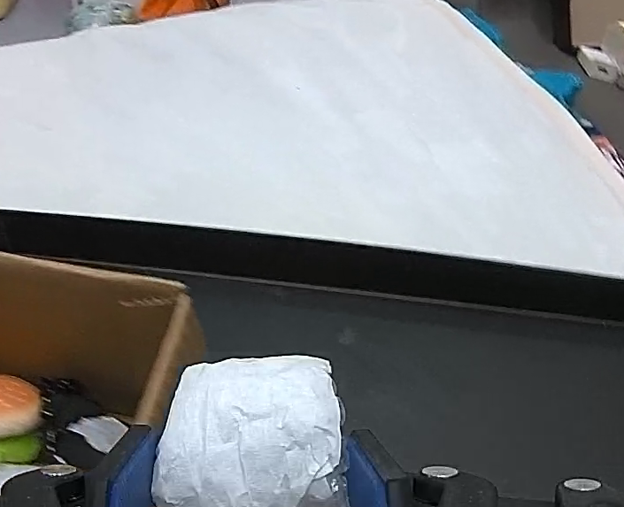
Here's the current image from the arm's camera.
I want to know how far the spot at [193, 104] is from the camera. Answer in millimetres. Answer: Approx. 500 millimeters.
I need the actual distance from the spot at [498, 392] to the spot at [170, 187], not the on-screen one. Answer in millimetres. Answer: Approx. 246 millimeters.
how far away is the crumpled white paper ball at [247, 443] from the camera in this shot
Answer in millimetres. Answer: Approx. 120 millimeters.
